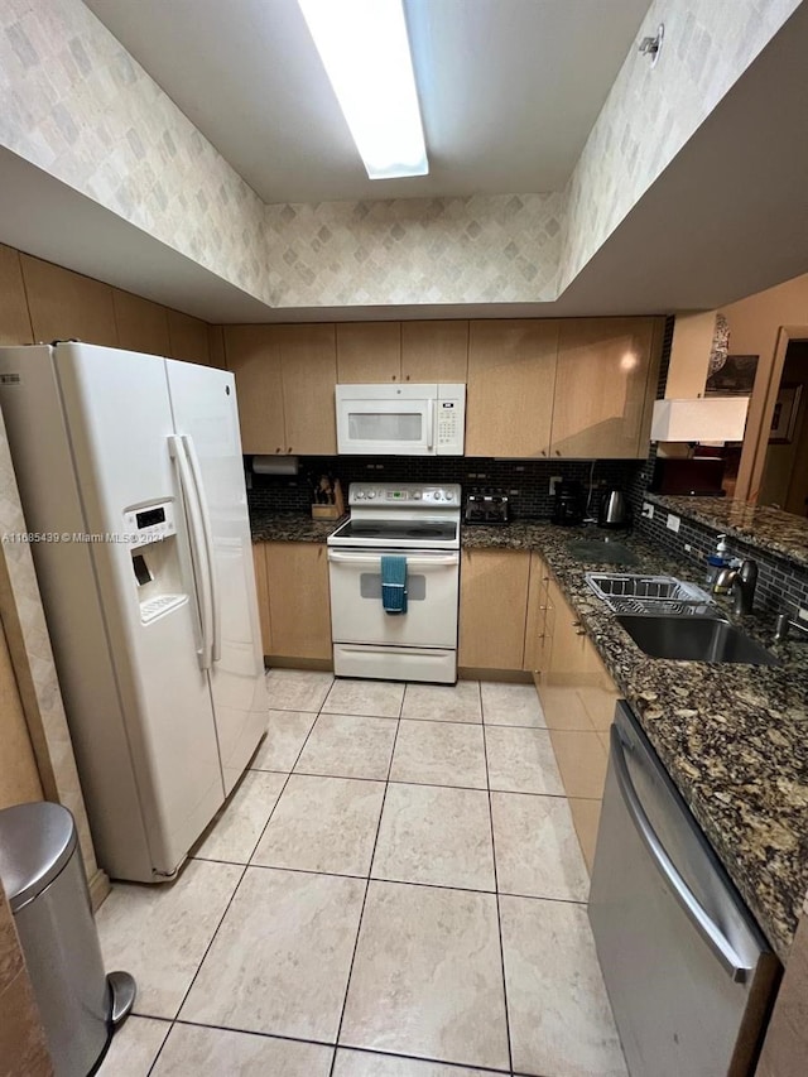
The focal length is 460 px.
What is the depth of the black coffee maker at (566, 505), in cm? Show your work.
Edge pixels: (569, 479), (567, 526)
Actual span ≈ 29.6 cm
Span in pixels = √((569 − 567)² + (526 − 479)²) = 47 px
Distance from the camera = focal length × actual span / span in pixels = 460 × 29.6 / 47 = 289.7 cm
